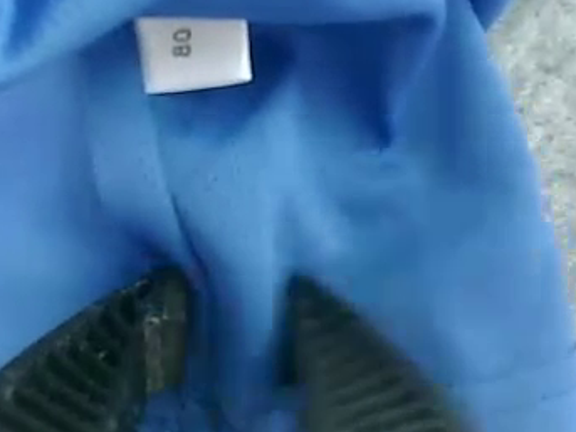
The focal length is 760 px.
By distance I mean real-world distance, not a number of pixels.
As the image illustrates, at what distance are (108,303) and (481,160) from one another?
0.065 meters

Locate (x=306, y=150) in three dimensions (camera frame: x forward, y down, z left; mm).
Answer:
(128, -11, -3)

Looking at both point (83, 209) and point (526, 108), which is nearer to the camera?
point (83, 209)

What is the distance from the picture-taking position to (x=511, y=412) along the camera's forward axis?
5.42 inches

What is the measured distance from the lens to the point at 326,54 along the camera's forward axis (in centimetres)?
12.3

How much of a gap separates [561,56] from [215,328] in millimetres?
85

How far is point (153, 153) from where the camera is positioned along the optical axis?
4.68 inches

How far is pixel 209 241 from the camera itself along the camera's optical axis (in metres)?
0.123

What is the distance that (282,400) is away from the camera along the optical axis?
13.3 cm

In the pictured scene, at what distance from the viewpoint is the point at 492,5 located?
0.119 meters

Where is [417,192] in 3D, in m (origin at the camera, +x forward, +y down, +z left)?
(0.133, -0.004, -0.022)

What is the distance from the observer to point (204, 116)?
0.401 feet

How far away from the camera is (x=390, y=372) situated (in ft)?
0.348

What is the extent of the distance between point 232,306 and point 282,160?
0.026m

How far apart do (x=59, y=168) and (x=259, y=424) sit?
0.056 meters

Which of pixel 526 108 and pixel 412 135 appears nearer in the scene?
pixel 412 135

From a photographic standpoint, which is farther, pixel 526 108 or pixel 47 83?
pixel 526 108

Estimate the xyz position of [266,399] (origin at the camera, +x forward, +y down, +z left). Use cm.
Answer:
(13.2, 3.1, 0.4)

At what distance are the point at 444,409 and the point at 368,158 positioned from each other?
1.87 inches

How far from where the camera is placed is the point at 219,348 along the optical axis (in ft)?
0.427

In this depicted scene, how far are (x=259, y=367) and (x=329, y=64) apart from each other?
0.052 metres
